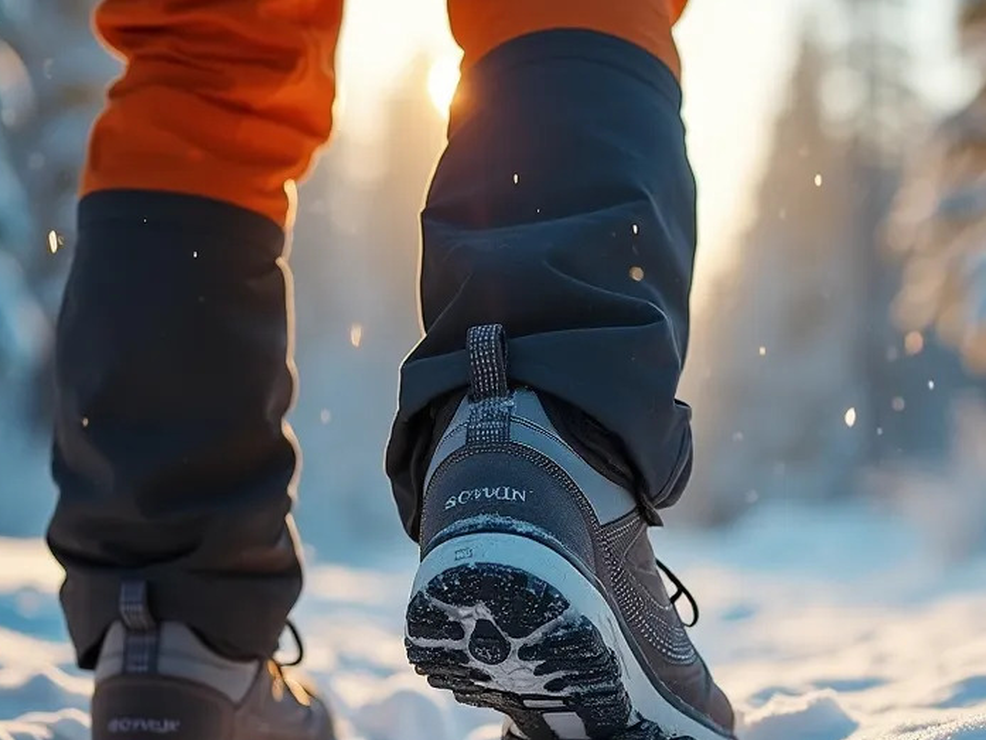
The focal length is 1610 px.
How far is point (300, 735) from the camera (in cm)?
110.2
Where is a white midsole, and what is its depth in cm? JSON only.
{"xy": [582, 604], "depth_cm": 75.9}
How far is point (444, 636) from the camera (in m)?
0.755
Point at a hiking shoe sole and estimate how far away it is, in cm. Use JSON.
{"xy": [543, 657], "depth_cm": 76.2}
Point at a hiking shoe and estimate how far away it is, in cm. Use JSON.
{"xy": [551, 592], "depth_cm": 74.2}
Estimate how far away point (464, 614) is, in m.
0.744
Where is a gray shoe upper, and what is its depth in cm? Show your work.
Position in the image: (563, 517)
Edge pixels: (457, 411), (733, 735)
Apparent span = √((733 − 457)² + (735 − 411)²) = 426 px
Real span ≈ 21.0 cm
Distance = focal length × real span / apparent span = 1610 × 21.0 / 426 = 79.4 cm
